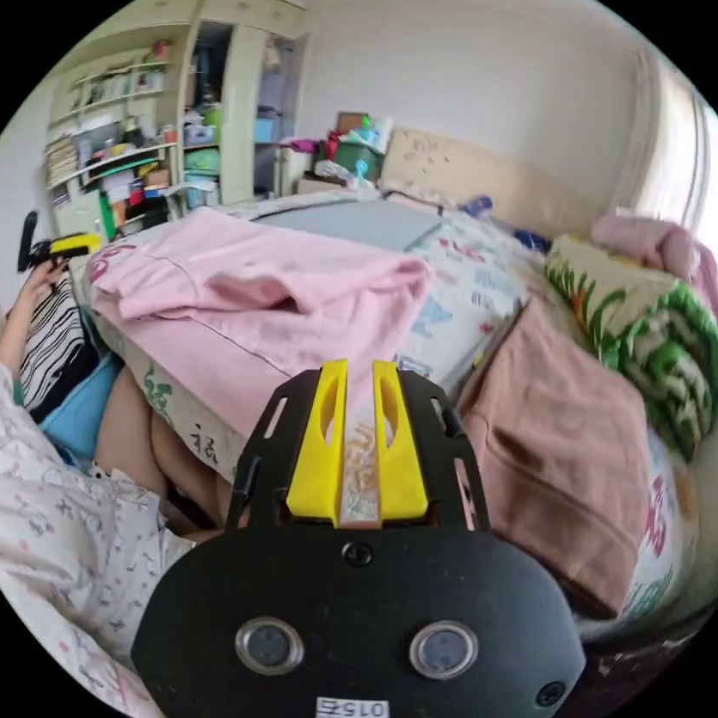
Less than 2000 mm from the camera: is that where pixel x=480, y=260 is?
Yes
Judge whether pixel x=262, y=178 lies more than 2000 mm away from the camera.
Yes
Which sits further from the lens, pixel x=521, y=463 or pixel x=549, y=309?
Pixel x=549, y=309
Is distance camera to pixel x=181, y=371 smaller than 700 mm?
Yes
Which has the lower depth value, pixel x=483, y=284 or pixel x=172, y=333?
Pixel x=172, y=333
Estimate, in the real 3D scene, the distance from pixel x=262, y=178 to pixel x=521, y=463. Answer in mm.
5314 mm
